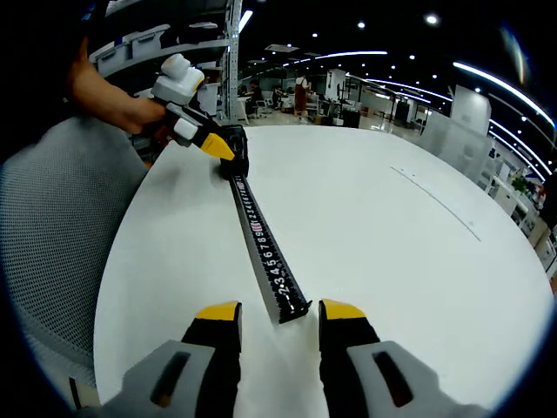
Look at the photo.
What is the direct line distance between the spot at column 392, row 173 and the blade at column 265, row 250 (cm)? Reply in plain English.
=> My estimate is 37 centimeters.
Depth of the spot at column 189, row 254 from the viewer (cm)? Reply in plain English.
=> The depth is 17 centimeters.
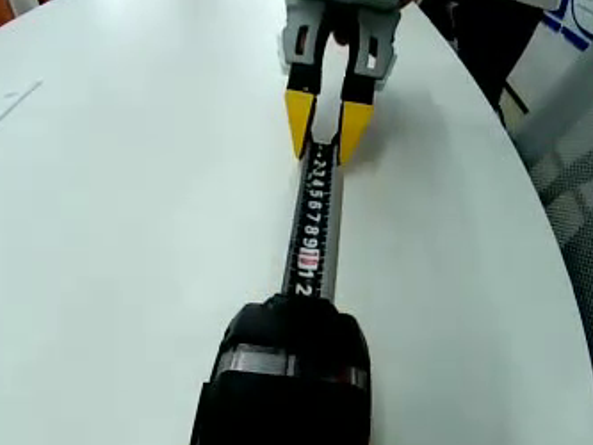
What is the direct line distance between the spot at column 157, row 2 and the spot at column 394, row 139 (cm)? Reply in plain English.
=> My estimate is 67 centimeters.
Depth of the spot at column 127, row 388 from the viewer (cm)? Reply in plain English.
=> The depth is 16 centimeters.
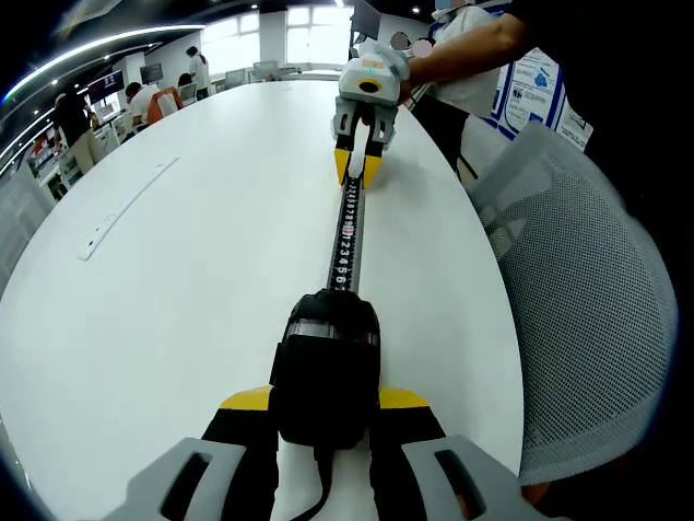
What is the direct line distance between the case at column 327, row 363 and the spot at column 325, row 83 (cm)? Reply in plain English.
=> My estimate is 160 centimeters.
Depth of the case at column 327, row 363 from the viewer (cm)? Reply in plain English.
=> The depth is 8 centimeters.
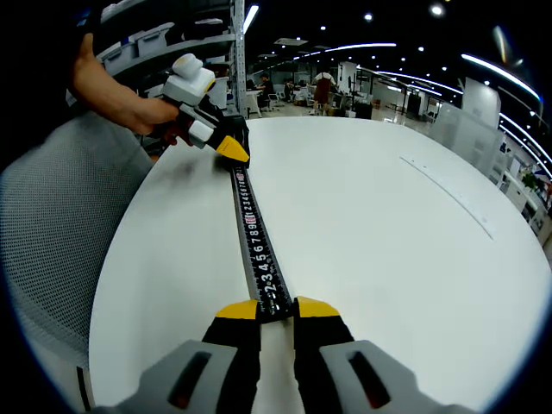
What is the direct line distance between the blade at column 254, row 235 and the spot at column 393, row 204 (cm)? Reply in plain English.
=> My estimate is 20 centimeters.
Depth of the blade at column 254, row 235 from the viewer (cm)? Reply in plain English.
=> The depth is 17 centimeters.
